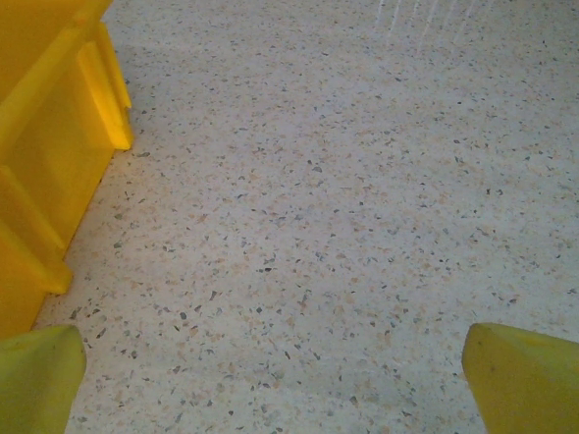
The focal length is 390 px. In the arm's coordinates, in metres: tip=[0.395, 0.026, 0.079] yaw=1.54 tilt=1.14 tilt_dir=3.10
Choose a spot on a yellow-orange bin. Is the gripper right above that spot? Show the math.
Yellow-orange bin: pixel (10, 150)
Spot straight below the gripper: (266, 406)
Offset right in the picture ~ -0.085 m
Offset up in the picture ~ 0.060 m
Picture right, in the arm's axes = (cos(yaw), sin(yaw)) = (cos(1.54), sin(1.54)) = (0.031, 1.000)
Picture up, in the arm's axes = (-sin(yaw), cos(yaw)) = (-1.000, 0.031)
Move = offset right * picture right + offset up * picture up = -0.085 * (0.031, 1.000) + 0.060 * (-1.000, 0.031) = (-0.063, -0.083) m
Goal = tip + move = (0.395, 0.026) + (-0.063, -0.083) = (0.332, -0.057) m
Distance to move = sqrt((-0.063)**2 + (-0.083)**2) = 0.104 m
Lined up (within 0.02 m)? 0.104 >= 0.02, so no
